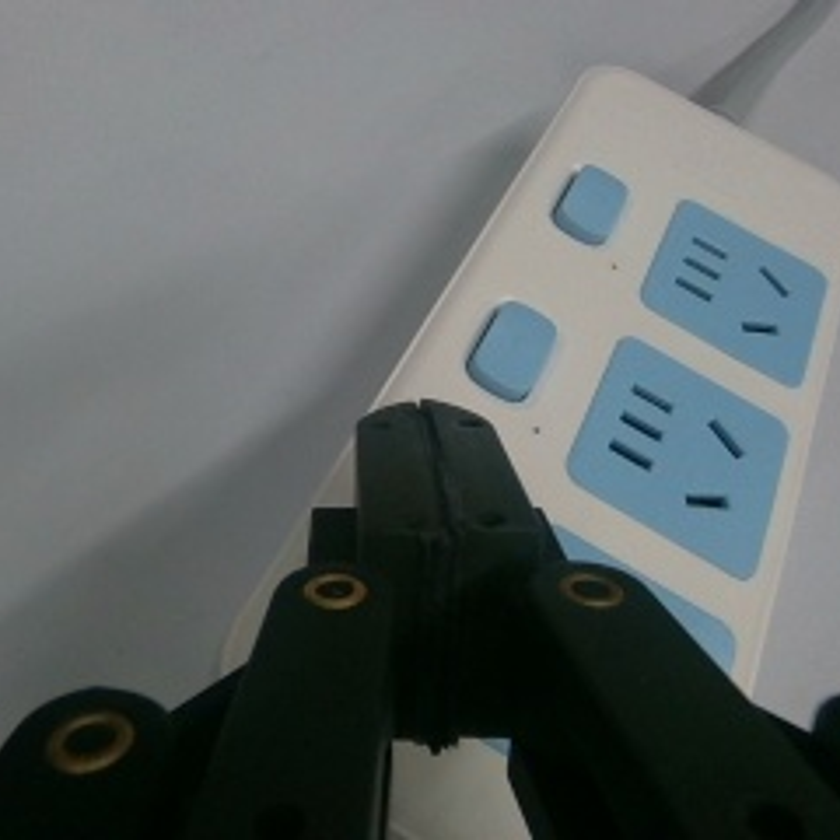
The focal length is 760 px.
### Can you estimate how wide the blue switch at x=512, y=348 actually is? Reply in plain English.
Somewhere near 1.1 cm.

